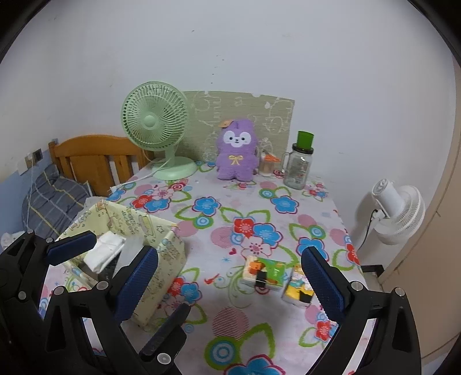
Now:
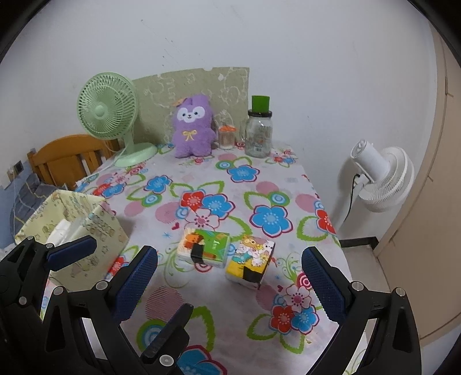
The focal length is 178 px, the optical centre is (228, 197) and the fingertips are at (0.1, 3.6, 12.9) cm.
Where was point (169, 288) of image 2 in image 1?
[235, 308]
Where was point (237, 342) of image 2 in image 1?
[292, 350]
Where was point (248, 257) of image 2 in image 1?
[301, 283]
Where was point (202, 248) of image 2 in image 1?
[265, 274]
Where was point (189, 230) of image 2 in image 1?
[252, 258]
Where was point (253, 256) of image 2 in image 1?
[305, 282]
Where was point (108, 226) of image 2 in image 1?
[176, 251]
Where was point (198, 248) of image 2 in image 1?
[262, 274]
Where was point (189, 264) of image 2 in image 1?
[250, 287]
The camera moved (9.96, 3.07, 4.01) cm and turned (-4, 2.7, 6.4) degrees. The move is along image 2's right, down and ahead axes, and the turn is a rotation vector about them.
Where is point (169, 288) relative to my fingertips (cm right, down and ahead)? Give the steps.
Match in image 1: (235, 308)
Lens distortion: too large to triangulate
Depth: about 21.8 cm
Right of the camera: about -8.4 cm
Down from the camera: about 12.8 cm
From the fingertips = (right, down, depth) - fingertips = (-8.4, 12.8, 21.8) - (0.1, 3.6, 12.9) = (-8.5, 9.2, 8.9) cm
Would the fingertips close on that exact spot? no
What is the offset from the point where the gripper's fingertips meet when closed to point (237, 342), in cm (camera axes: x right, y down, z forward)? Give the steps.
Match in image 1: (292, 350)
Lens distortion: too large to triangulate
Depth: about 15.9 cm
Right of the camera: about 1.1 cm
Down from the camera: about 17.2 cm
From the fingertips = (right, down, depth) - fingertips = (1.1, 17.2, 15.9) - (0.1, 3.6, 12.9) = (1.0, 13.6, 3.0) cm
Would the fingertips close on that exact spot? no
